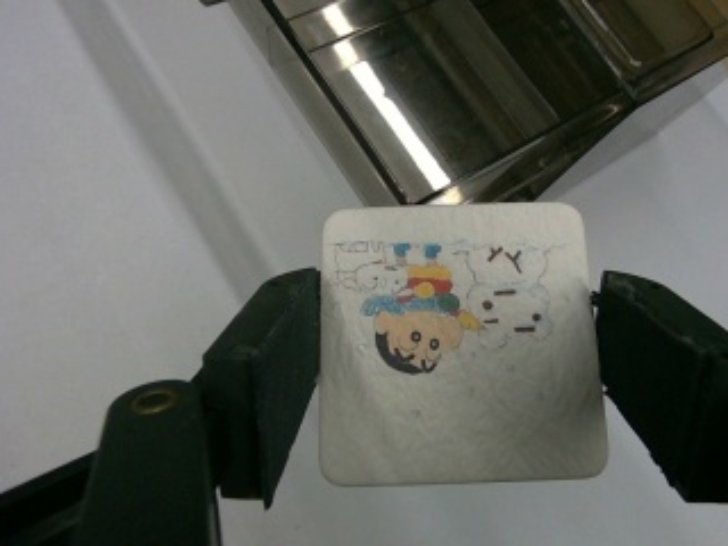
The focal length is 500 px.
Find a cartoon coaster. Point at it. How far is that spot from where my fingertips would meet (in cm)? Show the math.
Where the fingertips would meet: at (454, 301), depth ≈ 11.2 cm
Cartoon coaster: at (460, 401), depth ≈ 8.9 cm
Forward = object depth − fingertip depth = 8.9 − 11.2 = -2.3 cm
Right of the fingertips ≈ -0.1 cm
Down from the fingertips ≈ 1.7 cm
Total distance = √(forward² + right² + down²) = √((-2.3)² + (-0.1)² + 1.7²) = 2.9 cm
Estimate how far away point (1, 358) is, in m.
0.176
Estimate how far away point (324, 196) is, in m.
0.225
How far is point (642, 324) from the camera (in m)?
0.079
